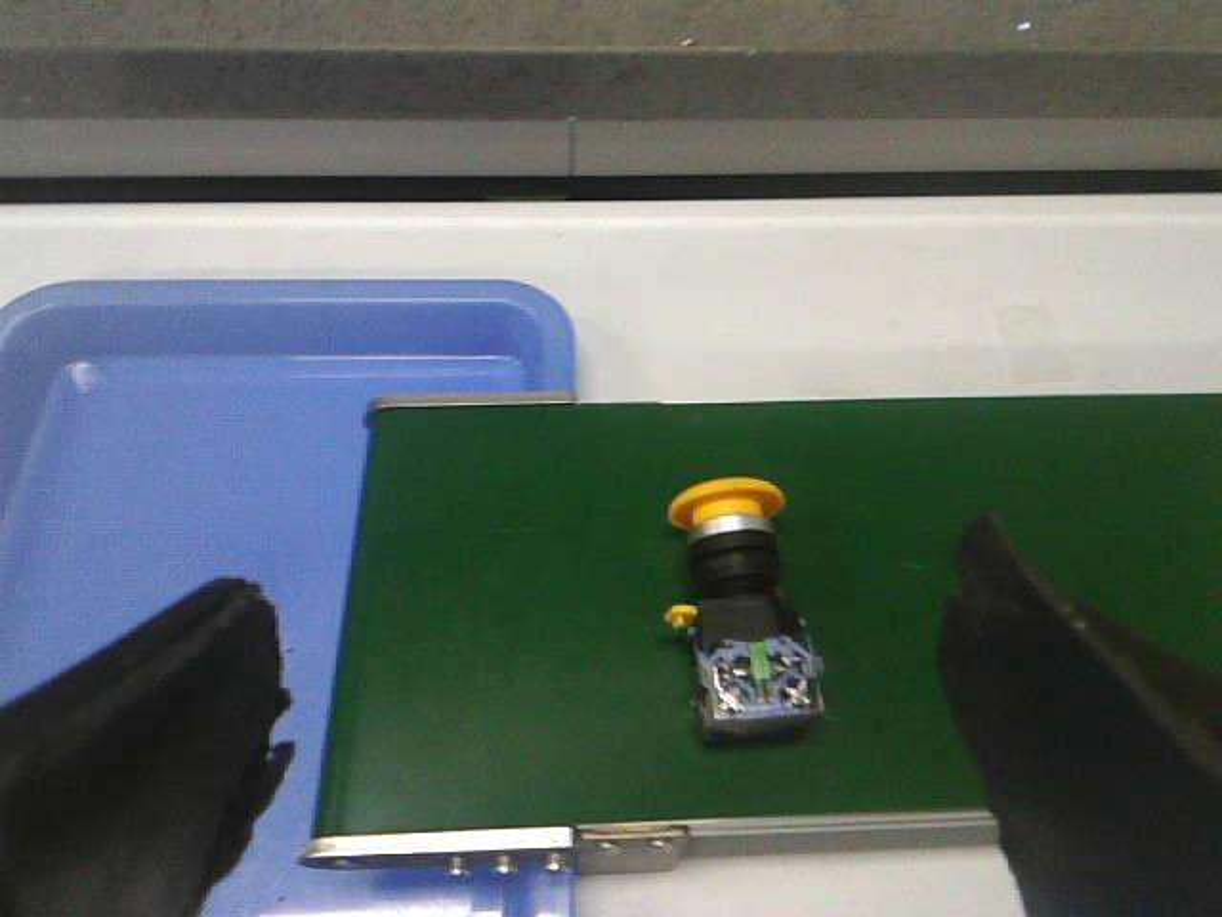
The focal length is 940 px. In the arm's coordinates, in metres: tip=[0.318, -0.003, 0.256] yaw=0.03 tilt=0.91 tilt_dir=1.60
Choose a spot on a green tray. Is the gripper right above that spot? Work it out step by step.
Green tray: at (516, 682)
Where the gripper would land: (577, 883)
Offset right in the picture ≈ -0.022 m
Offset up in the picture ≈ 0.052 m
Picture right, in the arm's axes = (cos(yaw), sin(yaw)) = (cos(0.03), sin(0.03)) = (1.000, 0.030)
Picture up, in the arm's axes = (-sin(yaw), cos(yaw)) = (-0.030, 1.000)
Move = offset right * picture right + offset up * picture up = -0.022 * (1.000, 0.030) + 0.052 * (-0.030, 1.000) = (-0.024, 0.051) m
Goal = tip + move = (0.318, -0.003) + (-0.024, 0.051) = (0.294, 0.048) m
Length of the move = sqrt((-0.024)^2 + 0.051^2) = 0.056 m
Lined up (within 0.02 m)? 0.056 >= 0.02, so no
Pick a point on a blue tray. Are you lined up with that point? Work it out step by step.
Blue tray: at (184, 415)
Where the gripper would land: (577, 883)
Offset right in the picture ≈ -0.180 m
Offset up in the picture ≈ 0.184 m
Picture right, in the arm's axes = (cos(yaw), sin(yaw)) = (cos(0.03), sin(0.03)) = (1.000, 0.030)
Picture up, in the arm's axes = (-sin(yaw), cos(yaw)) = (-0.030, 1.000)
Move = offset right * picture right + offset up * picture up = -0.180 * (1.000, 0.030) + 0.184 * (-0.030, 1.000) = (-0.186, 0.179) m
Goal = tip + move = (0.318, -0.003) + (-0.186, 0.179) = (0.132, 0.176) m
Length of the move = sqrt((-0.186)^2 + 0.179^2) = 0.258 m
Lined up (within 0.02 m)? 0.258 >= 0.02, so no
